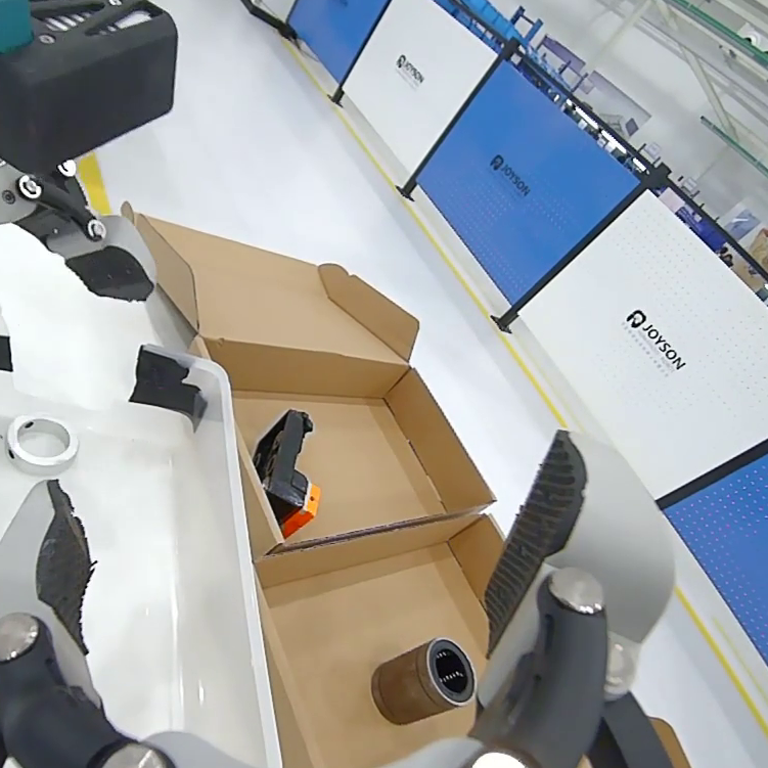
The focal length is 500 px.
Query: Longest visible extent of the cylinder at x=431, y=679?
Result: Around 8.3 cm.
